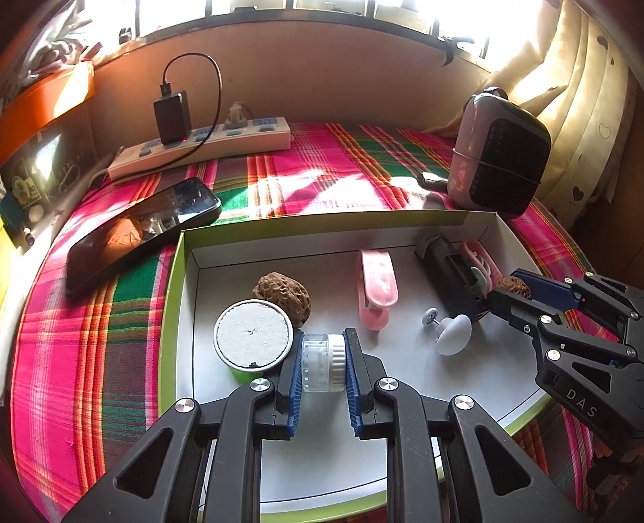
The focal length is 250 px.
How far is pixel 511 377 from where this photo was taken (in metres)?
0.119

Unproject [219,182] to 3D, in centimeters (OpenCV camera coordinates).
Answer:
(-10.5, -9.3, 22.7)

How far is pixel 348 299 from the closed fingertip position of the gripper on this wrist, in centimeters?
3.1

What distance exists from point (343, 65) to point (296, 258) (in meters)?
0.386

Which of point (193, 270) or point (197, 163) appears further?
point (197, 163)

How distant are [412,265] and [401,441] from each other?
5.29 inches

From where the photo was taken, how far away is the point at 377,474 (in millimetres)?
87

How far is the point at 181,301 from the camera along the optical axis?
11.5cm

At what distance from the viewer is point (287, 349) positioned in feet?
0.305

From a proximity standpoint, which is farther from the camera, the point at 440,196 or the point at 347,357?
the point at 440,196

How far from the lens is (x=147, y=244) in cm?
15.5

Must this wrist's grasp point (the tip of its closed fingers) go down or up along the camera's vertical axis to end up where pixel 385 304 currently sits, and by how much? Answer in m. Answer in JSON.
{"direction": "up", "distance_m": 0.020}

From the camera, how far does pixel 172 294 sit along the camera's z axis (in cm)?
10.4

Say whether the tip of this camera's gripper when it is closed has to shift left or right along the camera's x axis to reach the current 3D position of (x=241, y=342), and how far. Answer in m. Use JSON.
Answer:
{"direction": "left", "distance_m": 0.032}

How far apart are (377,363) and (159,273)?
0.504 feet

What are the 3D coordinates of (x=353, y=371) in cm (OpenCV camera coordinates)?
(1.2, 3.6, 8.6)

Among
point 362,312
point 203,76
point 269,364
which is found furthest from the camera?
point 203,76

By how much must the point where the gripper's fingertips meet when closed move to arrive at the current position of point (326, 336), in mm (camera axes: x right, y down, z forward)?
(2, -7, -23)

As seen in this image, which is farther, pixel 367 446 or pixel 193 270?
pixel 193 270

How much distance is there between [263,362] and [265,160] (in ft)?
0.784

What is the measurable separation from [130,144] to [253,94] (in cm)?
26.0

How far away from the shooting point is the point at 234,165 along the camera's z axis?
249 millimetres

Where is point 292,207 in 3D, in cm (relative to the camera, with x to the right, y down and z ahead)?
(-2.5, -5.5, 20.2)

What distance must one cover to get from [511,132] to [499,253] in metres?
0.118

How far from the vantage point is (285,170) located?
0.795 feet

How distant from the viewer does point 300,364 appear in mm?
95

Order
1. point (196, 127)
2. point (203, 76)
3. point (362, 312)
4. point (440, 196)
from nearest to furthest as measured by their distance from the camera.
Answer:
point (362, 312), point (440, 196), point (203, 76), point (196, 127)
